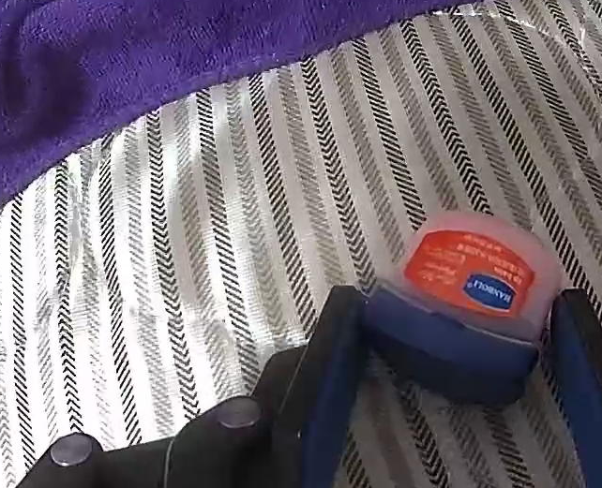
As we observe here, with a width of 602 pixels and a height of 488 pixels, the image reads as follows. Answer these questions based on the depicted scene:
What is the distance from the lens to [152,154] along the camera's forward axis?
159 mm

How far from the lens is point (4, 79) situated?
0.13m

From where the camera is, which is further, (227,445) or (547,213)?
(547,213)

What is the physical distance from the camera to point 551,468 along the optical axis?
0.361ft

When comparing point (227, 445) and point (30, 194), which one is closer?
point (227, 445)

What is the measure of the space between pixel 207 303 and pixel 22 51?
81mm

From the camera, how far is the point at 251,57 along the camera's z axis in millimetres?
160

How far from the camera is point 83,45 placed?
0.465ft

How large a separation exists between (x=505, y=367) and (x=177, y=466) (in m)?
0.06

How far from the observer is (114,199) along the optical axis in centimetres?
15.4

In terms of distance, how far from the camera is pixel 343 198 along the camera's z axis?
144 millimetres

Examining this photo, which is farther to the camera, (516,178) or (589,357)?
(516,178)

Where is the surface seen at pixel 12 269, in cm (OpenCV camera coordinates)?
(-8.4, 1.0, 15.1)

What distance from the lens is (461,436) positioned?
0.12 metres

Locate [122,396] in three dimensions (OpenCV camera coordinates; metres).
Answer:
(-0.045, 0.037, 0.133)

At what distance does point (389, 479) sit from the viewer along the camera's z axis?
11.6 cm

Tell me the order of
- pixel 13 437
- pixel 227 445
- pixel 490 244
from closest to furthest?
1. pixel 227 445
2. pixel 490 244
3. pixel 13 437

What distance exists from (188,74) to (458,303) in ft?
0.33

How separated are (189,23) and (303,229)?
6.3 cm

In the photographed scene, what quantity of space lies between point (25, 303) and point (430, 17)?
5.75 inches

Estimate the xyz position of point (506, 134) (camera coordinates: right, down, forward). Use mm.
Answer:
(54, -29, 143)

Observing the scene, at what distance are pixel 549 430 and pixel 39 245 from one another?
13.8 centimetres

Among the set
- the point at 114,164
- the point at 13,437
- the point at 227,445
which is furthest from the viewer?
the point at 114,164
